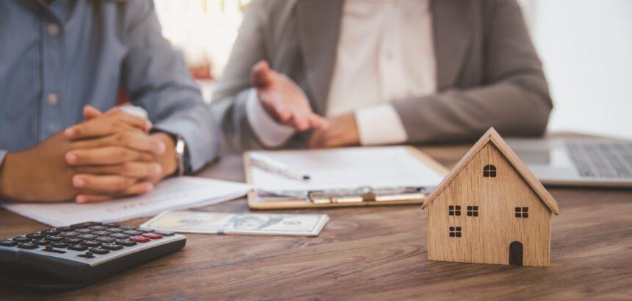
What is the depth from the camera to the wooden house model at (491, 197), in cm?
44.2
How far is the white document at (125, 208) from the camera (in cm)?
69.3
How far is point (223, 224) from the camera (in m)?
0.597
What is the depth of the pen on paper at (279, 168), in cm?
87.0
